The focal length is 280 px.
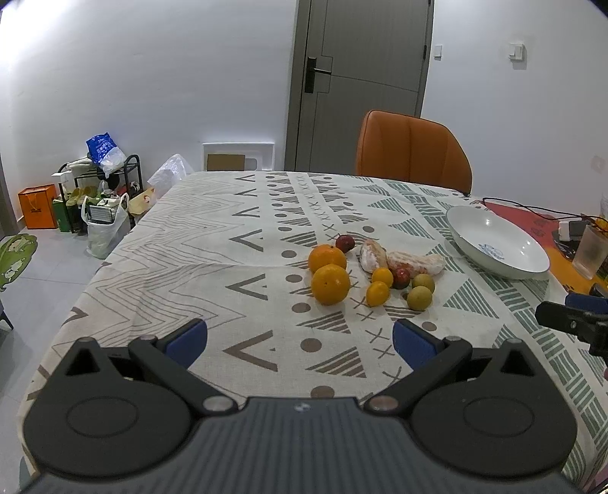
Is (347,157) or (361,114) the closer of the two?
(361,114)

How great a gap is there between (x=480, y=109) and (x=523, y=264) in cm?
116.8

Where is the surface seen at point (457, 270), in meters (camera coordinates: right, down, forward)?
(0.217, 0.023, 0.352)

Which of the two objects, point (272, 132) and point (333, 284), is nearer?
point (333, 284)

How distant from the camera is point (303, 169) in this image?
1823 mm

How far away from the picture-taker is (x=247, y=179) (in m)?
0.563

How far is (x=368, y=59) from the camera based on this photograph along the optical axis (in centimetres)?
144.9

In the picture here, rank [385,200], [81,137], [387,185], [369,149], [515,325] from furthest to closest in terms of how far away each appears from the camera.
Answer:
[81,137] > [369,149] > [387,185] > [385,200] > [515,325]

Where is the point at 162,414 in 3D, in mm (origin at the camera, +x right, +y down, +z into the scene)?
(-32, 36, 51)

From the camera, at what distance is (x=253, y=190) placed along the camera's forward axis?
0.518 m

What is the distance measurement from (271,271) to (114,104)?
6.272ft

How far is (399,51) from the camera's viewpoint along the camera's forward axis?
4.641ft

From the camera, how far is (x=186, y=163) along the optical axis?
158.9 centimetres

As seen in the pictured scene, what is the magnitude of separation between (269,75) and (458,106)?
3.700ft

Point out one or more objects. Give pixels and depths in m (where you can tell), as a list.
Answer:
- rack (99, 189): 1.520 m
- glass (591, 252)

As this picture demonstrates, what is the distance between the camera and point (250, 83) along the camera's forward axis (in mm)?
1483

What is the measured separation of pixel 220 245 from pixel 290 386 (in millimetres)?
207

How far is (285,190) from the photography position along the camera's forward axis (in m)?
0.526
